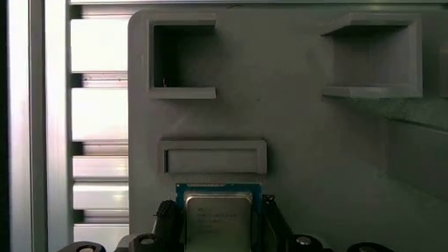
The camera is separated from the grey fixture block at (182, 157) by 0.186 meters.
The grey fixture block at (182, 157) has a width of 0.017 meters.
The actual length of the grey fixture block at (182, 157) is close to 0.057 meters.
